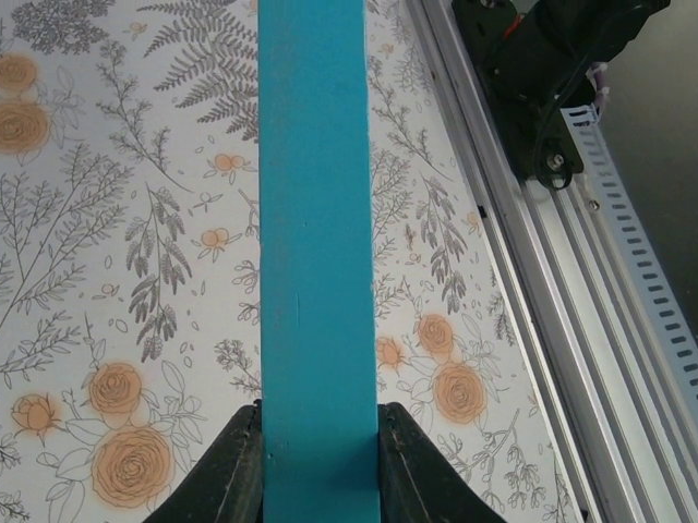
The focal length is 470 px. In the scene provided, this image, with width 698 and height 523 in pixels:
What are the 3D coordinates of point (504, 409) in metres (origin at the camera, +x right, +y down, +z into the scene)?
(0.104, 0.100, 0.327)

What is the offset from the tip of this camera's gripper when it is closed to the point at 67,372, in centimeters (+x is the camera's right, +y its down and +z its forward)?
(-14.3, 2.5, 14.2)

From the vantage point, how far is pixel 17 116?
0.275 metres

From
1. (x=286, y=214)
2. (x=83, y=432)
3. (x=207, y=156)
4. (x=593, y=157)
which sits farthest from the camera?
(x=593, y=157)

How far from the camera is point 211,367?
0.266 meters

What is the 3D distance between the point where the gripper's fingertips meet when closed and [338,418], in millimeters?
16

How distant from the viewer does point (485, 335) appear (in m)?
0.343

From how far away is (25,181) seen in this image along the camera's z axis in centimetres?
26.3

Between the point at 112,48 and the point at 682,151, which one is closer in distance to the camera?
the point at 112,48

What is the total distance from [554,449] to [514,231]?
6.40 inches

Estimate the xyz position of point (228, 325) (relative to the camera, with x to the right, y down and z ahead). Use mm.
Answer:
(-73, 38, 278)

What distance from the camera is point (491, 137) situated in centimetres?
40.5

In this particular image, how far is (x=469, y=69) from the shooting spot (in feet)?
1.412

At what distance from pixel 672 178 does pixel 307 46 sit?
512 millimetres

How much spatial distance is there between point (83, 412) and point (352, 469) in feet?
0.694

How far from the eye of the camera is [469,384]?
1.062ft

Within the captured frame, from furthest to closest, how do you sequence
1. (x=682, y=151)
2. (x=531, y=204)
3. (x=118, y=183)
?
1. (x=682, y=151)
2. (x=531, y=204)
3. (x=118, y=183)

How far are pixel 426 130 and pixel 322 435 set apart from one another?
1.143 ft

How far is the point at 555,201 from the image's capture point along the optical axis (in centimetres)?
41.7

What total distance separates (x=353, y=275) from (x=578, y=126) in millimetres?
452

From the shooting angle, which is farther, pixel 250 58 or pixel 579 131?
pixel 579 131

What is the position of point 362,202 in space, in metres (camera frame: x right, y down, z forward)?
(0.002, -0.011, 0.086)

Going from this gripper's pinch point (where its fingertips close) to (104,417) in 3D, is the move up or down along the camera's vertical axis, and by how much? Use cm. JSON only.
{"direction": "down", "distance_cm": 4.8}

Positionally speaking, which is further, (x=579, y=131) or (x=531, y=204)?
(x=579, y=131)

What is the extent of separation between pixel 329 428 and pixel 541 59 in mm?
391

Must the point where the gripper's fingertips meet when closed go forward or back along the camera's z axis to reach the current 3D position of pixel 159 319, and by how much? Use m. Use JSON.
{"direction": "forward", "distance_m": 0.169}

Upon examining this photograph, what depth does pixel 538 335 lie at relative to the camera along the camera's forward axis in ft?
1.182
